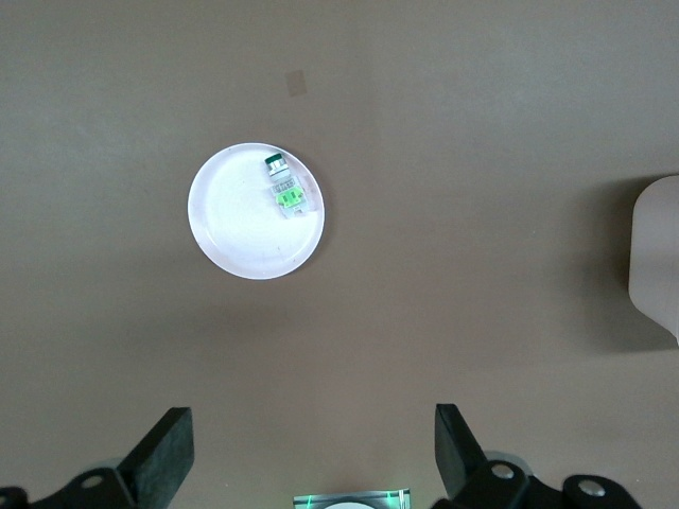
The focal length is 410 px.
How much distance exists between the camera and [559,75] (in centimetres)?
52.4

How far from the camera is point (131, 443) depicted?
2.201 feet

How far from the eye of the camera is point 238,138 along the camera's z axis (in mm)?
552

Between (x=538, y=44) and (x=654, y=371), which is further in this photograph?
(x=654, y=371)

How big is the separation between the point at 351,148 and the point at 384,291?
0.205 m

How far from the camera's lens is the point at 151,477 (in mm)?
118

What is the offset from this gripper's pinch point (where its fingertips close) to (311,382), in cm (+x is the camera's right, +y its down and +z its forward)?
(-3.8, 12.8, 47.1)

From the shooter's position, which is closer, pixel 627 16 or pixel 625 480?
pixel 627 16

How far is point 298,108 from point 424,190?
0.201 meters

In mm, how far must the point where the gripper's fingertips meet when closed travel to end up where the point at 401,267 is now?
438

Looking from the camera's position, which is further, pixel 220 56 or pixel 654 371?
pixel 654 371

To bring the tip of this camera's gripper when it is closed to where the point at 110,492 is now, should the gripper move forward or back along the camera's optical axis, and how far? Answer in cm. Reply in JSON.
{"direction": "back", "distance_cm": 6.6}

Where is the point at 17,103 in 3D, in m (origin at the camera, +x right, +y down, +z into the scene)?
(-0.437, -0.209, 0.548)

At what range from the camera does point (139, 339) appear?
0.626 m

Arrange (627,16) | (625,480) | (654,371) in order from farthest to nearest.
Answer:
(625,480) → (654,371) → (627,16)

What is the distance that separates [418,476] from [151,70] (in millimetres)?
726

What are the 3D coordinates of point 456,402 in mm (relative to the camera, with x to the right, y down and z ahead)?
(177, 223, 638)

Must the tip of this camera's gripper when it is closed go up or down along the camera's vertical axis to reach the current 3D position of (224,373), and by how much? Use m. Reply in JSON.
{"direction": "down", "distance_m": 0.116}

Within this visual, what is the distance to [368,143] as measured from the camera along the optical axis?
1.803 feet

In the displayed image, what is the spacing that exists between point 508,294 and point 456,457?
519 mm

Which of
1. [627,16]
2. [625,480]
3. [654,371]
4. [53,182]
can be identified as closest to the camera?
[627,16]

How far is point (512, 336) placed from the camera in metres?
0.610

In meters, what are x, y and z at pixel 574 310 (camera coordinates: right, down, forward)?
(0.339, 0.075, 0.598)

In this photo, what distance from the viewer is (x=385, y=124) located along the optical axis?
543 millimetres

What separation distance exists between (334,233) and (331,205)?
0.133 ft

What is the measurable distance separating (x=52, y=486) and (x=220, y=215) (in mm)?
563

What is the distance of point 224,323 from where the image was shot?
2.022 ft
